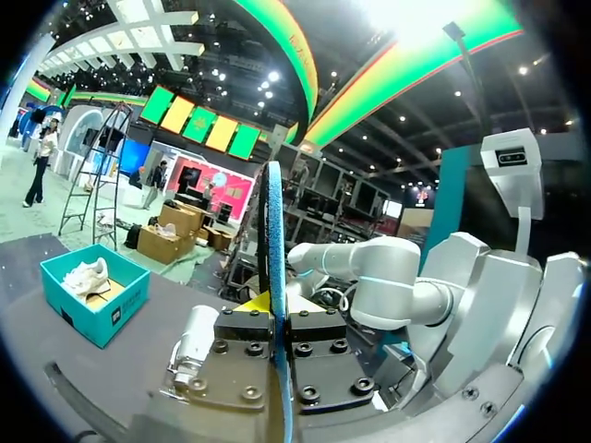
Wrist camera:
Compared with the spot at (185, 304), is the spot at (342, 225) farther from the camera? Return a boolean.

True

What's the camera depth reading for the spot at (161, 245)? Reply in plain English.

Somewhere near 239 centimetres.

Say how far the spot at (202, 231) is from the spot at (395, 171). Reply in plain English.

I get 683 centimetres.

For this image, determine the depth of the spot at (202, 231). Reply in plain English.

It's roughly 419 centimetres from the lens.

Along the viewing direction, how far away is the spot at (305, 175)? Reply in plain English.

Around 229 centimetres.

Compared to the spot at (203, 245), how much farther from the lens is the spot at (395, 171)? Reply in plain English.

About 245 centimetres.

